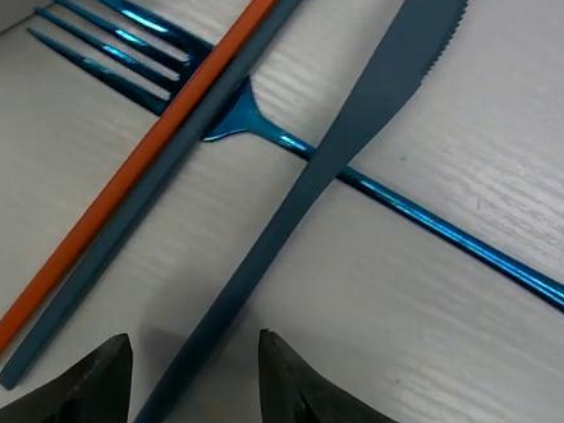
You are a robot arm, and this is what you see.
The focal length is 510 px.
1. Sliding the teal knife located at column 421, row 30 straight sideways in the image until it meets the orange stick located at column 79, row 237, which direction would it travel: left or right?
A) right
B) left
B)
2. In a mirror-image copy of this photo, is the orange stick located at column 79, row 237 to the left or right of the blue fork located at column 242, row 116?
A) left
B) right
B)
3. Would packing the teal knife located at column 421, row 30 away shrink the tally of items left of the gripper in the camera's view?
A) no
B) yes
A)
